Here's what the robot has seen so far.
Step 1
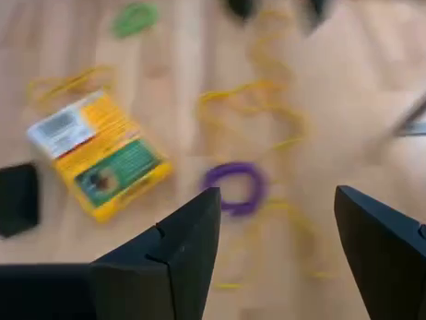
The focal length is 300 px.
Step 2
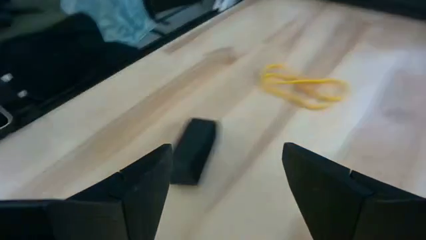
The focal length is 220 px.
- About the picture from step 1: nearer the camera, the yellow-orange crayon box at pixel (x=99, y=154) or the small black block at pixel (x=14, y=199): the small black block
